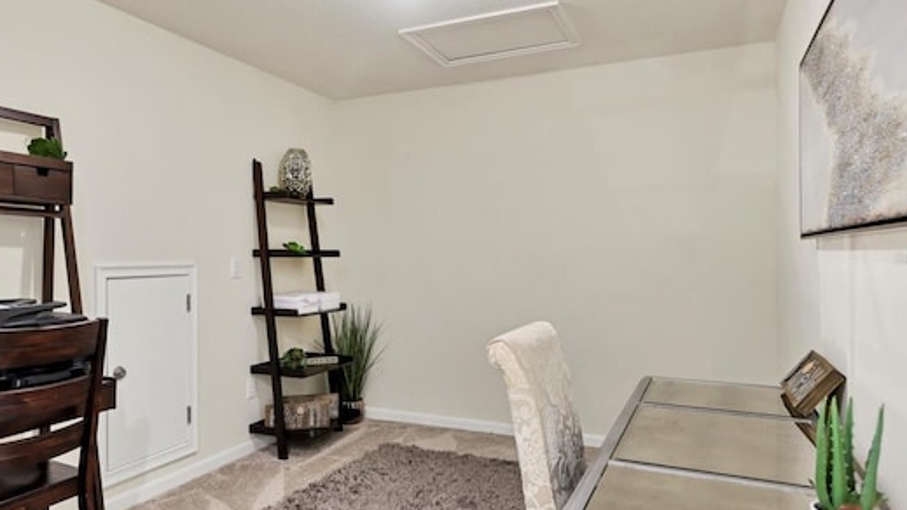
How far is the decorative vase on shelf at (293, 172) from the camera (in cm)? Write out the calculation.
Endpoints: (295, 147), (295, 196)
Physical span ≈ 30.4 cm
Apparent span = 196 - 147 = 49 px
Focal length ≈ 640 px
Distance from the camera = focal length * physical span / apparent span = 640 * 30.4 / 49 = 397.1 cm
